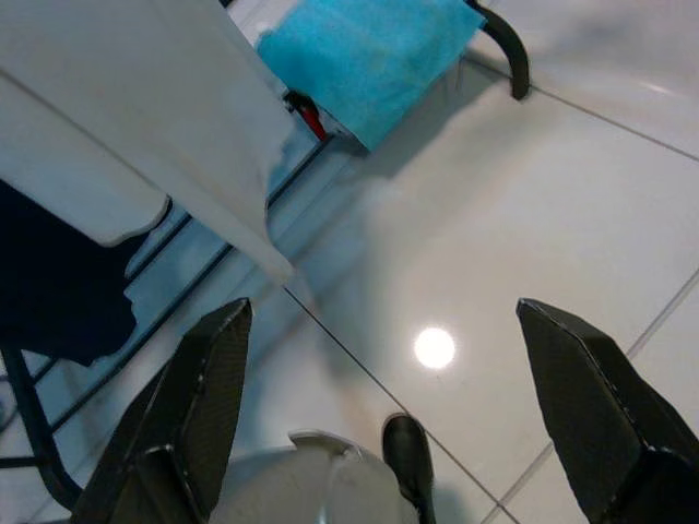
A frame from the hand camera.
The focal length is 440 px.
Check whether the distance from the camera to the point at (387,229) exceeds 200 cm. No
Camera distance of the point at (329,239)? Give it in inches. Around 32.7 in
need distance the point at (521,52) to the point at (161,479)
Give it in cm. Around 83.5 cm
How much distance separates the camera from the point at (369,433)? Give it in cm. Around 65.4 cm
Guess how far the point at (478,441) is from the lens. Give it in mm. Around 597 mm
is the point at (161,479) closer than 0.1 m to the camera Yes
